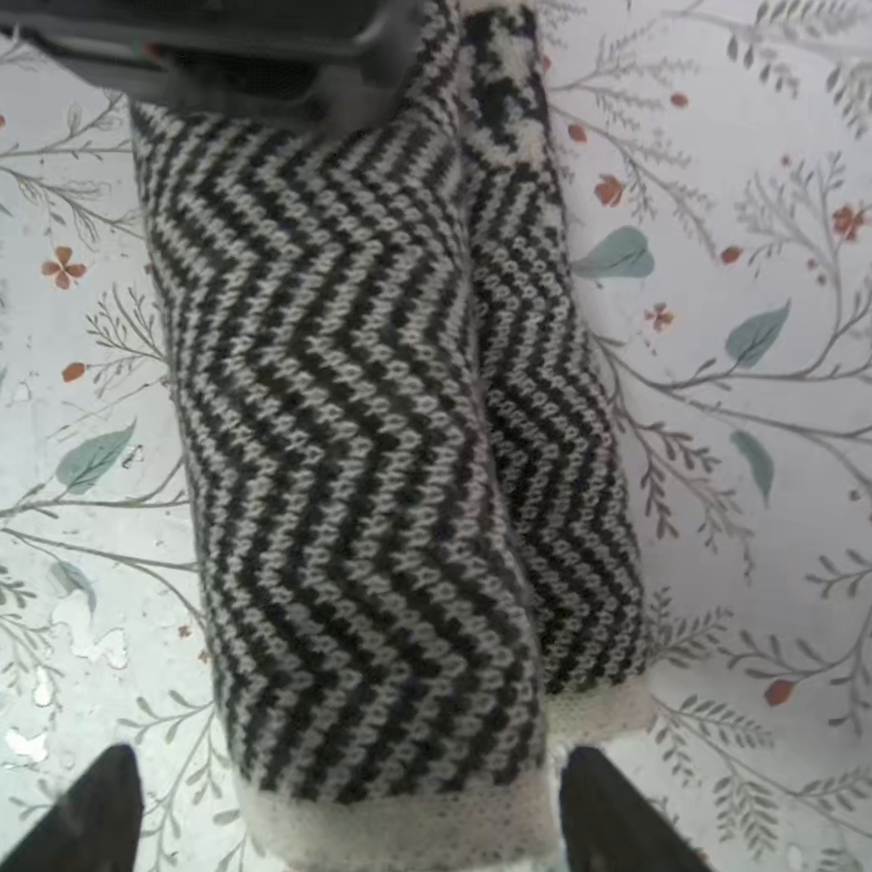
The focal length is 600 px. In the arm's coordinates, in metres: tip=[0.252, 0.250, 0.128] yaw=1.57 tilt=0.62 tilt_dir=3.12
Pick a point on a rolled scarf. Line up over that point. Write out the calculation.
Rolled scarf: at (339, 439)
Where the gripper would land: (353, 727)
Gap right in the image ≈ -0.004 m
Gap up in the image ≈ 0.057 m
Image right, in the arm's axes = (cos(yaw), sin(yaw)) = (cos(1.57), sin(1.57)) = (0.001, 1.000)
Image up, in the arm's axes = (-sin(yaw), cos(yaw)) = (-1.000, 0.001)
Move = gap right · image right + gap up · image up = -0.004 · (0.001, 1.000) + 0.057 · (-1.000, 0.001) = (-0.057, -0.004) m
Target = tip + move = (0.252, 0.250) + (-0.057, -0.004) = (0.195, 0.246) m
Distance to move = √((-0.057)² + (-0.004)²) = 0.057 m
Lined up already (within 0.02 m)? 0.057 ≥ 0.02, so no
